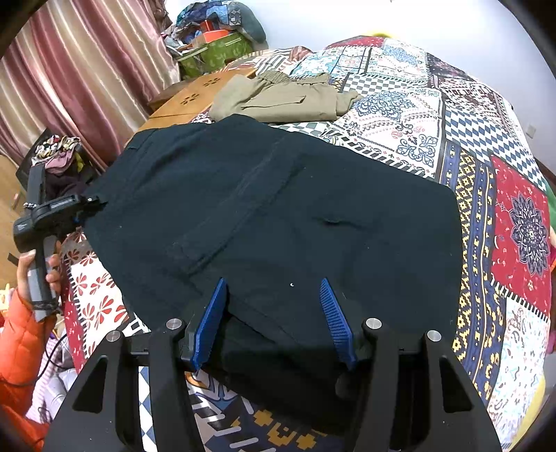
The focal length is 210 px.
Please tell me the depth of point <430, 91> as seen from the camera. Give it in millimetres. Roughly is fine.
Around 246 mm.

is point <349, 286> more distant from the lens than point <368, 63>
no

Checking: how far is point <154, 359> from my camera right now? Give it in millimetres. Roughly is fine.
Somewhere near 53 mm.

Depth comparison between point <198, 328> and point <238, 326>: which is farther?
I think point <238, 326>.

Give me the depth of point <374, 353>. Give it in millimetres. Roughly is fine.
58 mm, roughly.

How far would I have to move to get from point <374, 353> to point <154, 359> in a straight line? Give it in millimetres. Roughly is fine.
My estimate is 73 mm.

